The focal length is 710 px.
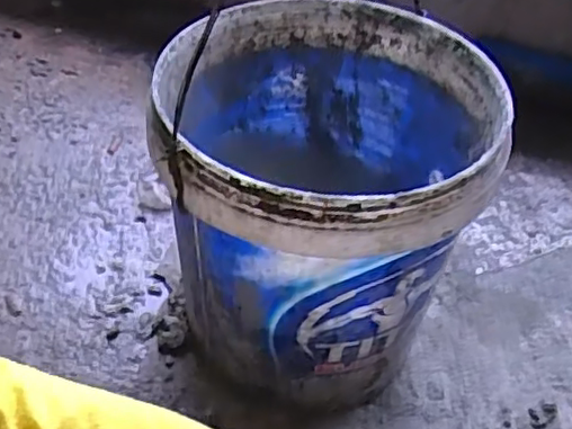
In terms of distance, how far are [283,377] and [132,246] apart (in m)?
0.289

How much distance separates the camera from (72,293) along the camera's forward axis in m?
0.813

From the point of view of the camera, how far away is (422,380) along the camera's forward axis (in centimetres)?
77.4

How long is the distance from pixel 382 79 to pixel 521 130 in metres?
0.540

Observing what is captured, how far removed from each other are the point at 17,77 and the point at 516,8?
0.780m

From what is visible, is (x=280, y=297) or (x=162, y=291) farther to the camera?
(x=162, y=291)

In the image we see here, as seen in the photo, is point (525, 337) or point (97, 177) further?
point (97, 177)

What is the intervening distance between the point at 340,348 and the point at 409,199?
0.192 m

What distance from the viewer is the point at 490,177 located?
21.76 inches

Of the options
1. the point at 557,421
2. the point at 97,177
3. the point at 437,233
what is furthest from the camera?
the point at 97,177

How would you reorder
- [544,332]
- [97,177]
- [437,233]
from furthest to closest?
[97,177] > [544,332] > [437,233]

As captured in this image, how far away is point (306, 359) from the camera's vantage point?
65.4cm

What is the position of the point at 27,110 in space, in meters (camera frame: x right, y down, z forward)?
(-0.387, -0.155, 1.021)

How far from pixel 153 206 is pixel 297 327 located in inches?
15.07

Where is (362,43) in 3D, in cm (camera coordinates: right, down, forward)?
(7.7, -17.6, 73.6)

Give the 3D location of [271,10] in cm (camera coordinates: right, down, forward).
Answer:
(-1.4, -20.3, 70.1)

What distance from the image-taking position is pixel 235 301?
2.039ft

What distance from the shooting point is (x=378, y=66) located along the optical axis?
0.744 meters

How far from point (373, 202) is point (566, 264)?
539mm

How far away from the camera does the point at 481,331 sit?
0.828 meters

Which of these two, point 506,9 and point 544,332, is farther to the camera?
point 506,9

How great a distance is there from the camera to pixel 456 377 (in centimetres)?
78.4

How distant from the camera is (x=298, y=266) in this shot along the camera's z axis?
549 mm
